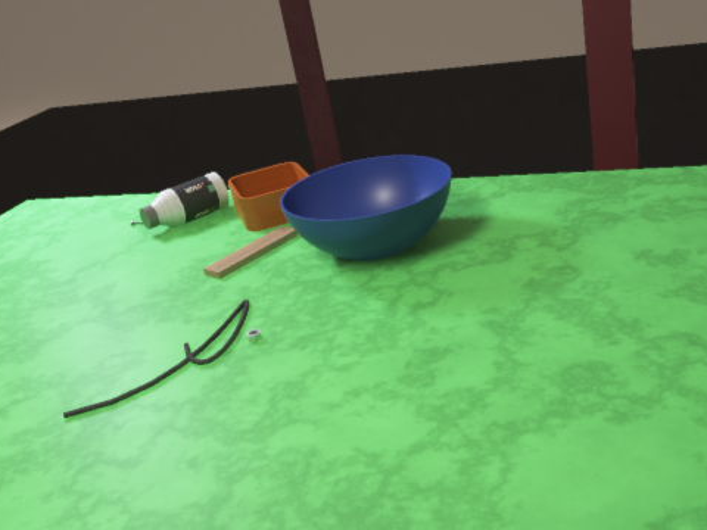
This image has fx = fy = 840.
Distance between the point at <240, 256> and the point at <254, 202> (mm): 99 mm
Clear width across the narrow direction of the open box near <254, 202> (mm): 88 mm
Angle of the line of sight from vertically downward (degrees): 66 deg
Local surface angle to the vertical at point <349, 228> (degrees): 15 deg
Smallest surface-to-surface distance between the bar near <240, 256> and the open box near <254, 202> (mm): 27 mm
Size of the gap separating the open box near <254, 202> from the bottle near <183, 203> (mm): 8 mm
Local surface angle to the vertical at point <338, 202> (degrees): 34 deg
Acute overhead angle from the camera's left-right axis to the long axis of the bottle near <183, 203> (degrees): 37 deg
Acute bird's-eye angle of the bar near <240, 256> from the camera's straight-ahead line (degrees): 48 deg
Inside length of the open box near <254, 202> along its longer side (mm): 102 mm
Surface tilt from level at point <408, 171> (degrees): 71 deg
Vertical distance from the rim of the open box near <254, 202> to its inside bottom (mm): 40 mm
